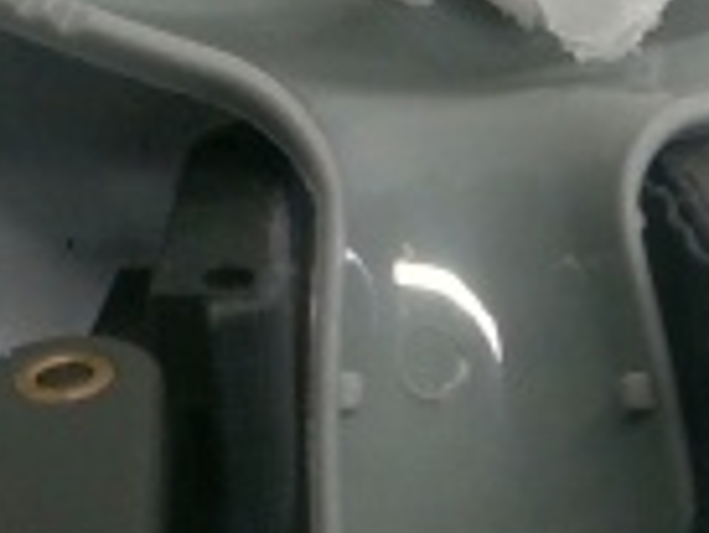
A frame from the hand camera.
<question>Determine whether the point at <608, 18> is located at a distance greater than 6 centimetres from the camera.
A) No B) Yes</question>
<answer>B)</answer>
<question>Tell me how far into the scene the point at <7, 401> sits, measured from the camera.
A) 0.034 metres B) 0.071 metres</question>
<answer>B)</answer>
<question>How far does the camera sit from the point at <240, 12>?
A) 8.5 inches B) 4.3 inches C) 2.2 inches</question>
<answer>B)</answer>
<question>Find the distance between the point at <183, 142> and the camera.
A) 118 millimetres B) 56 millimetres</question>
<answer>A)</answer>
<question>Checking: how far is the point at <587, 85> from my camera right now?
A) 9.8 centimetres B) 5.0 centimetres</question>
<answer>A)</answer>
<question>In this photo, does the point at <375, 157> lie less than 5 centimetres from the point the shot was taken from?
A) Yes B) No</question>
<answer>B)</answer>
